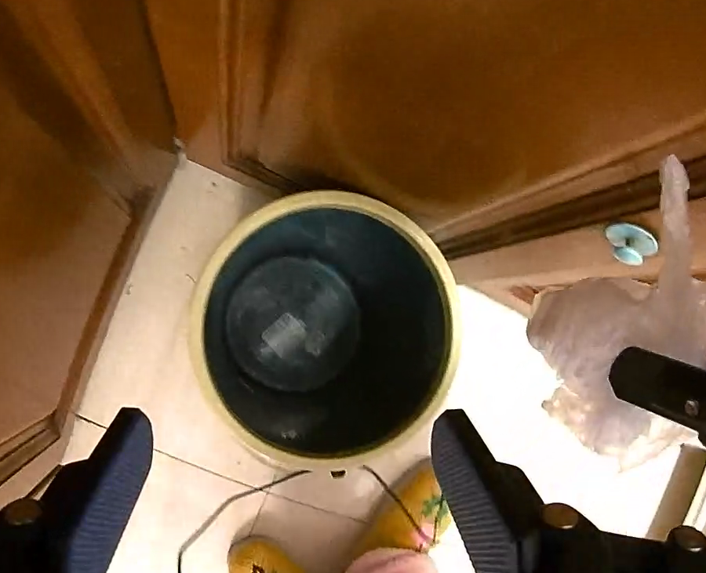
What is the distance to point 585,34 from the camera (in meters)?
0.154

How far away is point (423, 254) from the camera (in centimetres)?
44.4

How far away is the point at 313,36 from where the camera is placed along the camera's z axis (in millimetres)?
231

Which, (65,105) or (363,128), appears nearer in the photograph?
(65,105)

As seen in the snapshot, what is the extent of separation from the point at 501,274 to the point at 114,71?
0.392 m

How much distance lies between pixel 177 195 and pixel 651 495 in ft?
3.443

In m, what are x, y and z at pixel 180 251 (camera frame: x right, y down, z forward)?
(-0.217, -0.045, 0.584)

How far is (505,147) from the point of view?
0.265 m

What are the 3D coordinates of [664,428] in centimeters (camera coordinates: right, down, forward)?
(11.5, 4.9, 14.4)

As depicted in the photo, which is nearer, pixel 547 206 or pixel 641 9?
pixel 641 9

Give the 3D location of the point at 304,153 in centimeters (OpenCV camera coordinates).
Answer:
(-4.0, -11.5, 40.5)

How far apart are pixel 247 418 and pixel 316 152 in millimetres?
240

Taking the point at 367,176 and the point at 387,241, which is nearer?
the point at 367,176

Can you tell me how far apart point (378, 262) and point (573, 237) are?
24.7 cm

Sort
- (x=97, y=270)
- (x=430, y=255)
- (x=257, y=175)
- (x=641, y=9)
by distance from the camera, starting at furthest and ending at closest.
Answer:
(x=257, y=175), (x=430, y=255), (x=97, y=270), (x=641, y=9)

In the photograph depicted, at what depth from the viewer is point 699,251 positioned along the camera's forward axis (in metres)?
0.239

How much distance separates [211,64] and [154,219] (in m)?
0.327

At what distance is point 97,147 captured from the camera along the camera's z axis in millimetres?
265

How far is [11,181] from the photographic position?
0.583 feet

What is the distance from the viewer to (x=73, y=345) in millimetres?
376

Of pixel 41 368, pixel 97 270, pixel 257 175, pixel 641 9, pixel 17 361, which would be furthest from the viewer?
pixel 257 175

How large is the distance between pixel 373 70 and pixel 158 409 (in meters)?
0.502

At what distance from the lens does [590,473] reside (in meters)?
0.754
